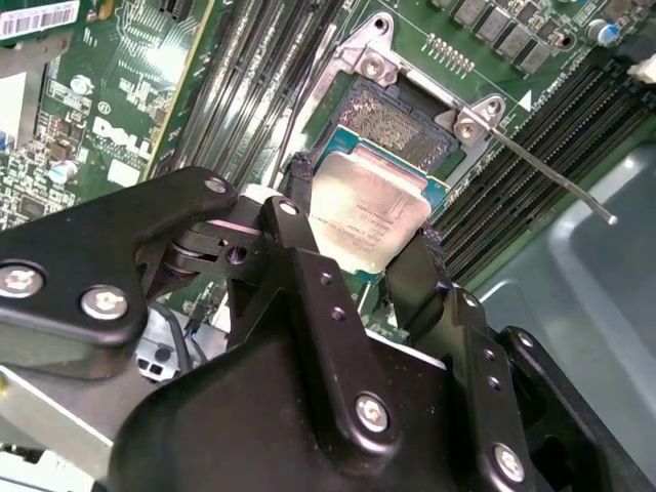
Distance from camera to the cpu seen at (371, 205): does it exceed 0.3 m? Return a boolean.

False

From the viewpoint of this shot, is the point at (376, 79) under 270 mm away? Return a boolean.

True

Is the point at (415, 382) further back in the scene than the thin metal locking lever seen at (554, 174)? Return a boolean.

False

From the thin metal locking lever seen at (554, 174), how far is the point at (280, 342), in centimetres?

10.4 cm.

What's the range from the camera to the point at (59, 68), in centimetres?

16.4 cm.

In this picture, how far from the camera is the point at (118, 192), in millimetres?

84 mm.

